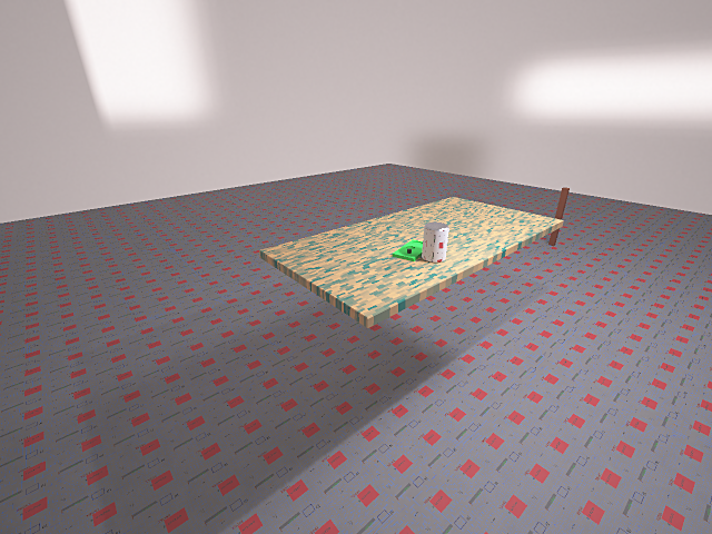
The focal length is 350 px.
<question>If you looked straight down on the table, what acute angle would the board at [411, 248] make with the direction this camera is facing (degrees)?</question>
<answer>34</answer>
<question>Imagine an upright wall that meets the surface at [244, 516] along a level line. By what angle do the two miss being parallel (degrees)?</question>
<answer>90</answer>
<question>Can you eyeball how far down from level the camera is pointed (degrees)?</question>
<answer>25</answer>
